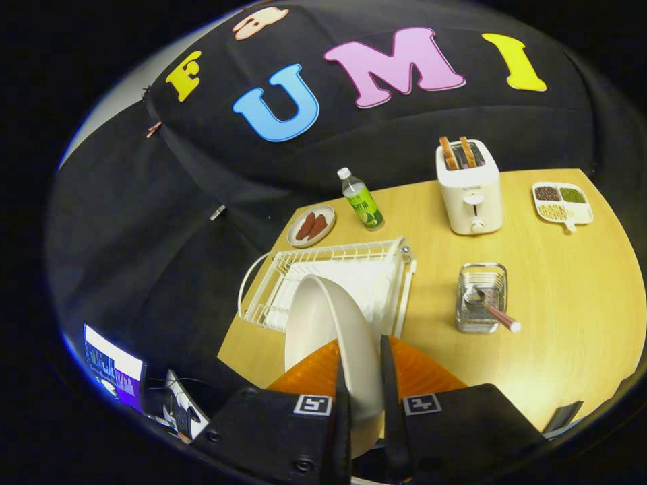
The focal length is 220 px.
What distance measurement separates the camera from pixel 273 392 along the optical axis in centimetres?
7.0

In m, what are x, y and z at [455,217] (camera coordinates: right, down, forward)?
(0.270, -0.064, 0.397)

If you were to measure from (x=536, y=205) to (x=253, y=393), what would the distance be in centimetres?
60.7

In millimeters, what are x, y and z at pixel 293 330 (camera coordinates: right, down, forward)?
(-41, 121, 248)

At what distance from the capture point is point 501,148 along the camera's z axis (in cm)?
47.5

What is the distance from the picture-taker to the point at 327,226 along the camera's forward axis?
0.710 m

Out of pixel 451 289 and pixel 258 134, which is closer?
pixel 451 289

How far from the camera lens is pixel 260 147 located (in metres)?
0.779

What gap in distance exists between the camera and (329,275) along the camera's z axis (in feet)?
1.866

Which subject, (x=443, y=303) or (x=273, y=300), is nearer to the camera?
(x=443, y=303)

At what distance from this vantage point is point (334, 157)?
74.1 cm

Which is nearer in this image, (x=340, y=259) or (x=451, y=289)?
(x=451, y=289)

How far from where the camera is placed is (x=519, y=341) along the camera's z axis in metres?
0.211

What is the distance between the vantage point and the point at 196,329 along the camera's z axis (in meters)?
0.864

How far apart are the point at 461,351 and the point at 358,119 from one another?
29.18 inches

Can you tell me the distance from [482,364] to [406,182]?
2.278 ft

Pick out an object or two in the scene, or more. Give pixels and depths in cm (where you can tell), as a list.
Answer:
- white wire dish rack (335, 259)
- white plate (325, 329)
- white toaster (469, 189): 32.5 cm
- wooden table (571, 304)
- small metal wire basket (482, 296)
- lit screen (112, 366)

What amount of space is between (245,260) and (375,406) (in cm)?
115.4
